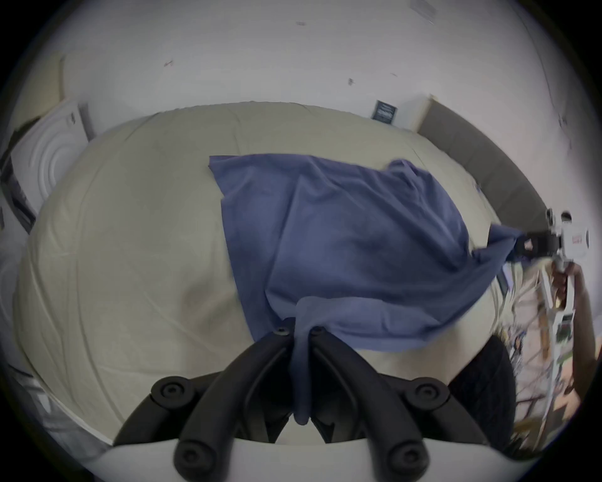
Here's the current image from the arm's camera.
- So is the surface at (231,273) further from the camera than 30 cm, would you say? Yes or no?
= No.
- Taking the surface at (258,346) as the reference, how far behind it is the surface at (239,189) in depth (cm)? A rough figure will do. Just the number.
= 20
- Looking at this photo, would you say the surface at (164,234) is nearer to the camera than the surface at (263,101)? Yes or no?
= Yes.
